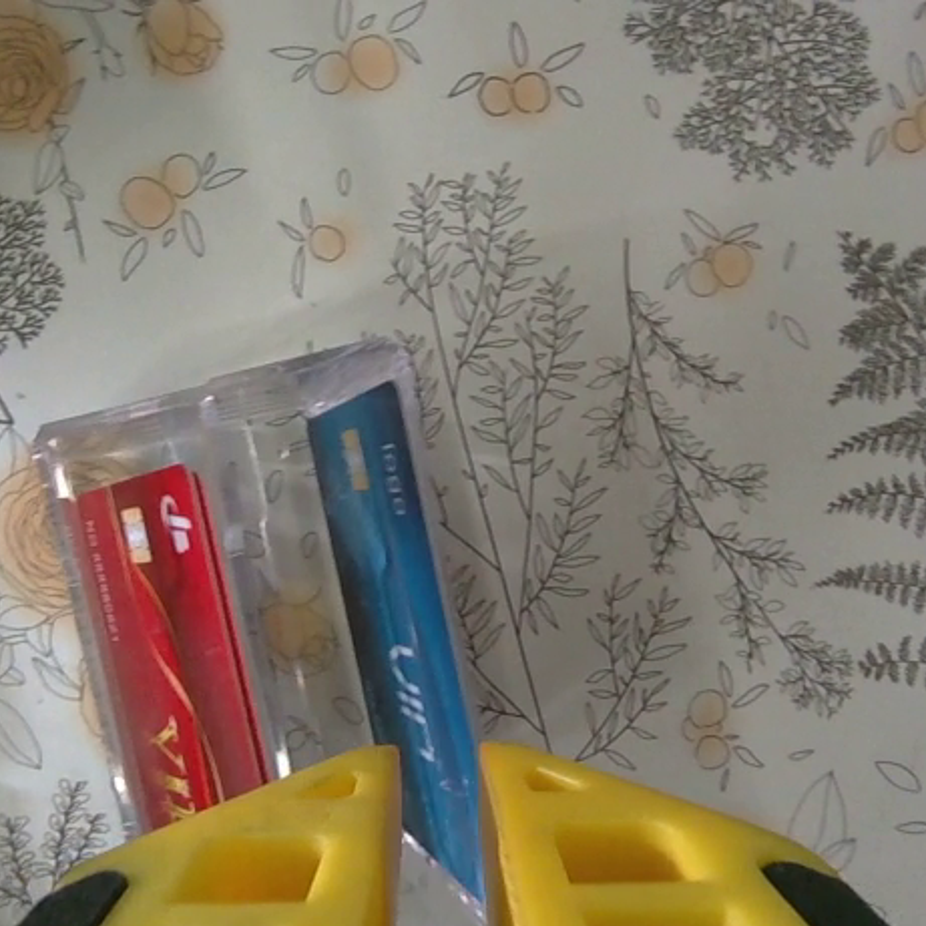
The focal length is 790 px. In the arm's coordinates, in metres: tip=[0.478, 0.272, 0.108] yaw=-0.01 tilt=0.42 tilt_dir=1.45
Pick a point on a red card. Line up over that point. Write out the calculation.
Red card: pixel (185, 643)
Spot straight below the gripper: (416, 627)
Error right in the picture ≈ -0.044 m
Error up in the picture ≈ 0.006 m (as if seen from straight overhead; perspective puts the point's pixel below the landing spot)
Picture right, in the arm's axes = (cos(yaw), sin(yaw)) = (cos(-0.01), sin(-0.01)) = (1.000, -0.010)
Picture up, in the arm's axes = (-sin(yaw), cos(yaw)) = (0.010, 1.000)
Move = error right × picture right + error up × picture up = -0.044 × (1.000, -0.010) + 0.006 × (0.010, 1.000) = (-0.044, 0.006) m
Target = tip + move = (0.478, 0.272) + (-0.044, 0.006) = (0.434, 0.278) m
Distance to move = √((-0.044)² + 0.006²) = 0.044 m
Lined up to begin with (within 0.02 m)? 0.044 ≥ 0.02, so no
